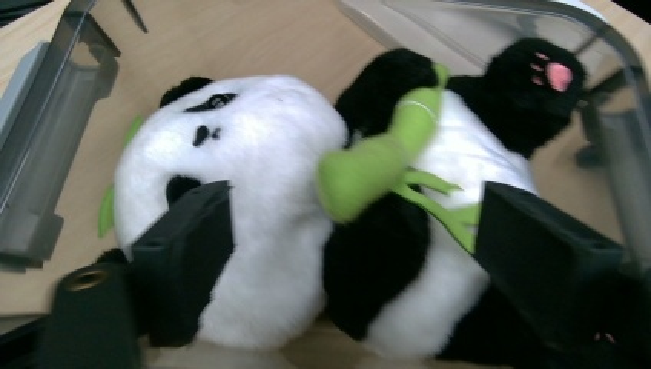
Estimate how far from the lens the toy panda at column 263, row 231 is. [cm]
It's 12.0 cm away.

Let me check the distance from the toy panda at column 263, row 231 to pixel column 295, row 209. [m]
Somewhere around 0.014 m.

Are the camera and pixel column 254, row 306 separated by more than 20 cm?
no

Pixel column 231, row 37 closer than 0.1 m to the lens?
no

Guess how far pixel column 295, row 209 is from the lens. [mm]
About 122 mm from the camera.

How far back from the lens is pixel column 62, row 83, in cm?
Close to 12.8 cm.

